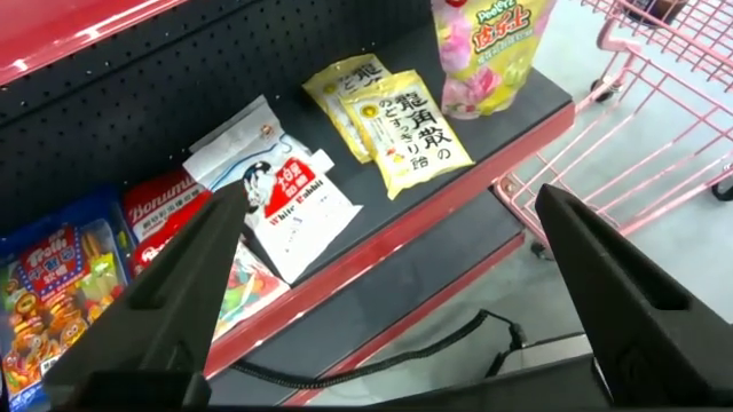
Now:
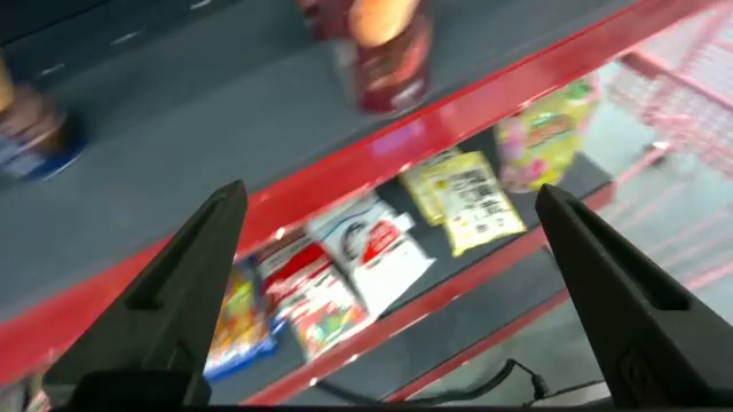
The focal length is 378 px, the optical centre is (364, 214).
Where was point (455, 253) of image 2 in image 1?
[390, 195]
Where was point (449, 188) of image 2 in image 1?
[379, 115]
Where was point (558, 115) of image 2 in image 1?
[512, 5]
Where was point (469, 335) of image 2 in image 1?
[414, 296]
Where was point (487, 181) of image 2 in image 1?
[426, 105]
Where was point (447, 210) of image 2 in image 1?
[377, 142]
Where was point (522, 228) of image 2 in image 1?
[469, 160]
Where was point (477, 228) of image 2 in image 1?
[414, 163]
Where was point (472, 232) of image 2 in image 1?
[408, 169]
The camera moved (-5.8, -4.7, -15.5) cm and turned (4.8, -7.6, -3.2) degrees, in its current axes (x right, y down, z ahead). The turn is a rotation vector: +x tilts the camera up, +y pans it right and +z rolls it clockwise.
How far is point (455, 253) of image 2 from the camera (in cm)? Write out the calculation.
In image 1: (390, 195)
Lens distortion: small
Corrected for the turn = (390, 195) rotated by (-4.8, 7.6, 3.2) degrees = (441, 230)
Parallax in y = 230 − 253 = -23 px
Pixels from centre = 230 − 214 = 16 px
Depth = (focal length × move down − pixels from centre × move ahead) ÷ parallax = (378 × (-4.7) − 16 × (-15.5)) ÷ (-23) = (-1776.6 − (-248)) ÷ (-23) = -1528.6 ÷ (-23) = 66.5 cm
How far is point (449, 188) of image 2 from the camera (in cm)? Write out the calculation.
In image 1: (379, 115)
Lens distortion: small
Corrected for the turn = (379, 115) rotated by (-4.8, 7.6, 3.2) degrees = (434, 149)
Parallax in y = 149 − 188 = -39 px
Pixels from centre = 149 − 214 = -65 px
Depth = (focal length × move down − pixels from centre × move ahead) ÷ parallax = (378 × (-4.7) − (-65) × (-15.5)) ÷ (-39) = (-1776.6 − 1007.5) ÷ (-39) = -2784.1 ÷ (-39) = 71.4 cm
